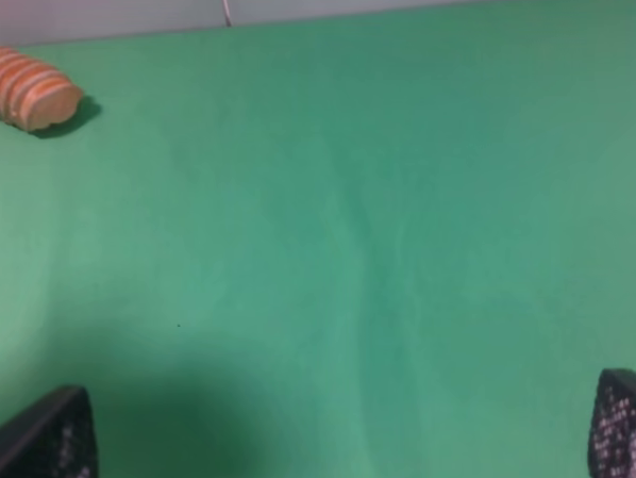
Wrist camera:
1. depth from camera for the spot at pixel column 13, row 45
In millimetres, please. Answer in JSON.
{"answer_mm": 614}
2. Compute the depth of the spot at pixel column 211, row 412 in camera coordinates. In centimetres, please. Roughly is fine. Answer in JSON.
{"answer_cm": 36}
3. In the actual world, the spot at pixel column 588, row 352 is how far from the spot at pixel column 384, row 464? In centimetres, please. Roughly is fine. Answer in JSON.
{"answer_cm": 13}
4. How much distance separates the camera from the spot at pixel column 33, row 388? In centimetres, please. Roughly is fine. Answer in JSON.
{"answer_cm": 38}
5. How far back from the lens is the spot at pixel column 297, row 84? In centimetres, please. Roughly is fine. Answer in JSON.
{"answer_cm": 56}
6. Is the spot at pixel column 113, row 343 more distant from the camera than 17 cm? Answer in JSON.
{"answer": true}
